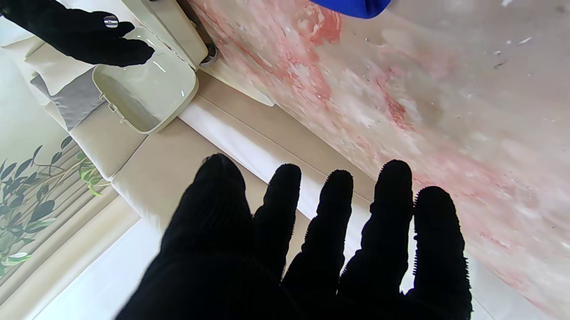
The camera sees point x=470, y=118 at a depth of 6.9 inches.
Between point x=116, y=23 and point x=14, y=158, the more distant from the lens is point x=14, y=158.
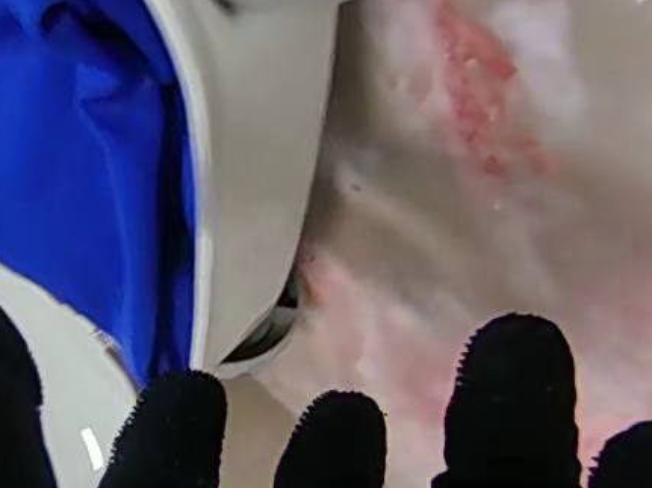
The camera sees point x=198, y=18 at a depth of 6.5 inches.
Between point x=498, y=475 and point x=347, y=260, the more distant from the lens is point x=347, y=260.
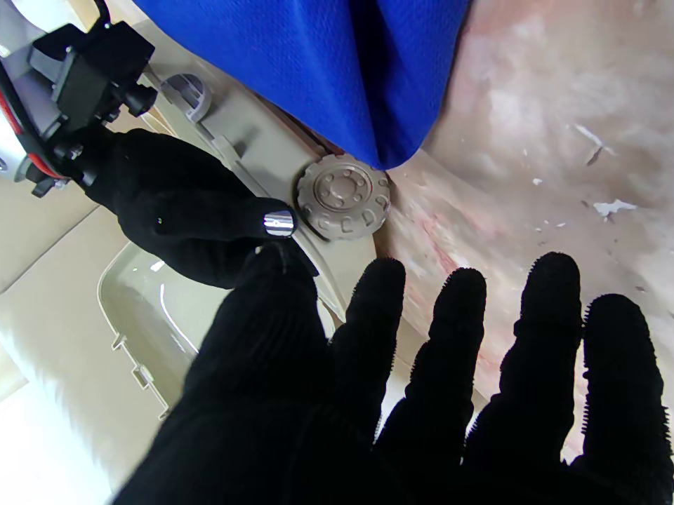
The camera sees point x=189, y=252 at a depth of 9.2 inches.
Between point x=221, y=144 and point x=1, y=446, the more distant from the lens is point x=1, y=446.
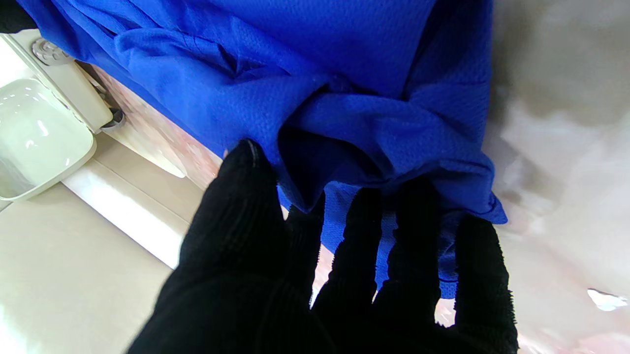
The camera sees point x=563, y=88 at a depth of 3.0 inches.
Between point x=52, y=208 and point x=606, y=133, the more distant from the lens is point x=52, y=208.
